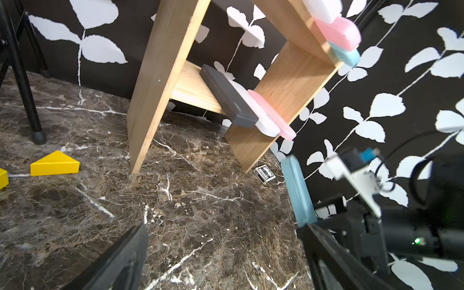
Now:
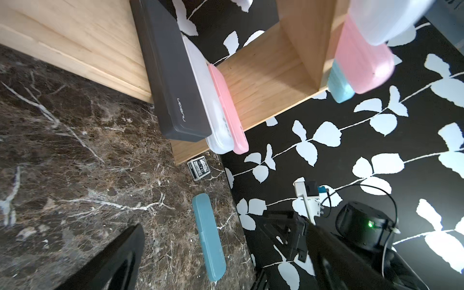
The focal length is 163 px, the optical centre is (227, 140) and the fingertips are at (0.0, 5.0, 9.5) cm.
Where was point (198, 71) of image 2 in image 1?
[241, 93]
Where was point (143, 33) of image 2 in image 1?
[209, 83]
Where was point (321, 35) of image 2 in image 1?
[308, 33]
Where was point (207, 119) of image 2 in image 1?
[254, 112]
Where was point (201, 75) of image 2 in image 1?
[244, 95]
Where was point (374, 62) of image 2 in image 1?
[340, 29]
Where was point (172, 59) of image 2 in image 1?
[226, 88]
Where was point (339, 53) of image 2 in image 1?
[327, 36]
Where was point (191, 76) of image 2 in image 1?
[238, 94]
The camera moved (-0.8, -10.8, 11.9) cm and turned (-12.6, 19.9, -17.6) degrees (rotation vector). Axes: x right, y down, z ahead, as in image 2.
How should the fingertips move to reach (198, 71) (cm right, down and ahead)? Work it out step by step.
Same point in image 1: (241, 93)
Lens distortion: small
Without the rotation = (241, 93) rotated by (12.6, -19.9, 17.6) degrees = (204, 48)
Shift in y = 48 - 71 = -23 px
Pixels from centre = 48 - 140 = -92 px
Depth = (focal length · move down - pixels from centre · move ahead) / shift = (163 · (-10.8) - (-92) · 11.9) / (-23) = (-1760.4 - (-1094.8)) / (-23) = -665.6 / (-23) = 28.9 cm
Right of the camera ≈ -5.3 cm
Down from the camera ≈ -11.4 cm
From the fingertips = (right, down, depth) - fingertips = (-5.3, -11.4, 28.9) - (0.0, 5.0, 9.5) = (-5.3, -16.4, 19.4) cm
Between the fingers? no
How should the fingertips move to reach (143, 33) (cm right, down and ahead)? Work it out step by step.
Same point in image 1: (209, 83)
Lens distortion: small
Without the rotation = (209, 83) rotated by (12.6, -19.9, 17.6) degrees = (171, 18)
Shift in x = 171 - 143 = 28 px
Pixels from centre = 171 - 227 = -56 px
Depth = (focal length · move right - pixels from centre · move ahead) / shift = (163 · (-0.8) - (-56) · 11.9) / 28 = (-130.4 - (-666.4)) / 28 = 536 / 28 = 19.1 cm
Right of the camera ≈ -10.0 cm
Down from the camera ≈ -11.8 cm
From the fingertips = (right, down, depth) - fingertips = (-10.0, -11.8, 19.1) - (0.0, 5.0, 9.5) = (-10.0, -16.8, 9.6) cm
Between the fingers? no
